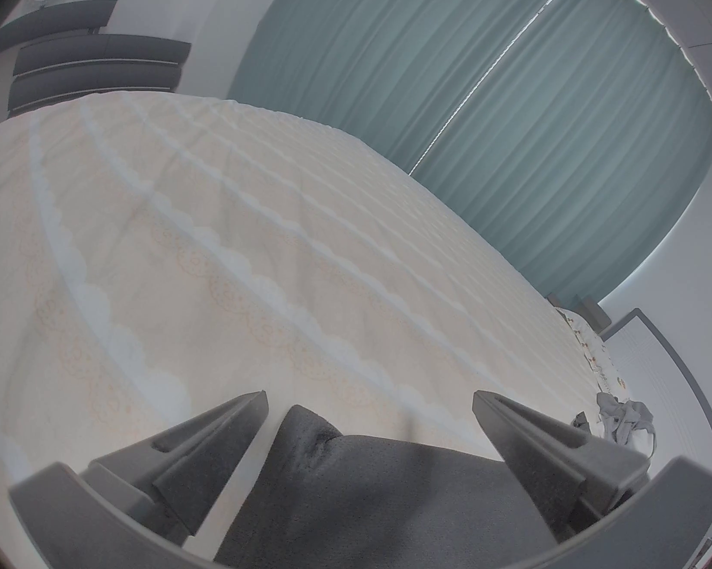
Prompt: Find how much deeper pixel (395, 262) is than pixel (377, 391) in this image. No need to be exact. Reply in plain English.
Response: It's 13 cm deeper.

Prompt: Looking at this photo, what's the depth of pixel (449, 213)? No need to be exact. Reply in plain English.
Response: I'd say 87 cm.

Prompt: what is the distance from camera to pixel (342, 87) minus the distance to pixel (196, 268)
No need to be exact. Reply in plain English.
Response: Roughly 106 cm farther from the camera.

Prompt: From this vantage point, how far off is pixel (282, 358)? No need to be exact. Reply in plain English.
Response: Pixel (282, 358) sits about 11 cm away.

